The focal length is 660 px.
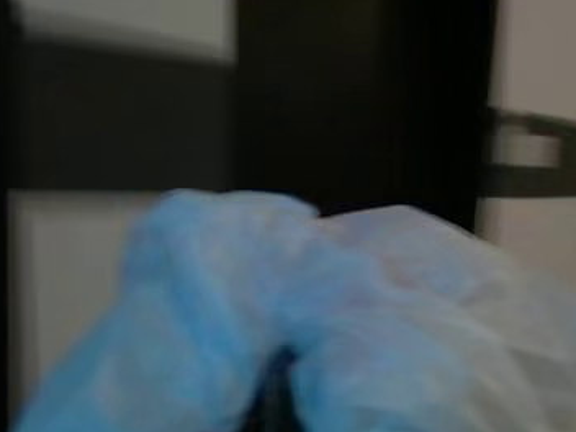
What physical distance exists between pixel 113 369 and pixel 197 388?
1.7cm

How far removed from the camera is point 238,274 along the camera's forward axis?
0.393 feet

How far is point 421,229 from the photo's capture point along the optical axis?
0.441 ft

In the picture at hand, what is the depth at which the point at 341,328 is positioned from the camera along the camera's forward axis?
0.320ft

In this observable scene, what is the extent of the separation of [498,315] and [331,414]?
0.146 ft

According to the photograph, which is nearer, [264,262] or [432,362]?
[432,362]

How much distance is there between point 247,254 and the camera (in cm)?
12.5

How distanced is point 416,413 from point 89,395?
5.9cm

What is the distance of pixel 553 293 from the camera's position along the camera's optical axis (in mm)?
124

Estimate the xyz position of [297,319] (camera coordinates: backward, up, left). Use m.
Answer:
(-0.108, -0.017, -0.001)

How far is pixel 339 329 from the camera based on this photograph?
97mm

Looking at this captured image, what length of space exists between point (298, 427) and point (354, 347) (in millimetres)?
14

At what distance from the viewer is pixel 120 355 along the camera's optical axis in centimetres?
11.2

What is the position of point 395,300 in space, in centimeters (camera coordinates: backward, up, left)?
(-10.5, -1.3, -1.7)

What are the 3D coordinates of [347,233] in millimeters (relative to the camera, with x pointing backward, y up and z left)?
(-135, -4, -12)

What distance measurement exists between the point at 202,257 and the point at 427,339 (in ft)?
0.153

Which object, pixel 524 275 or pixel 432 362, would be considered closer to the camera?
pixel 432 362

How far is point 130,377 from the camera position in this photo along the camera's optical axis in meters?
0.108

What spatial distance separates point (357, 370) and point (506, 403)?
0.022m

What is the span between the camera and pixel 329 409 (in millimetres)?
79
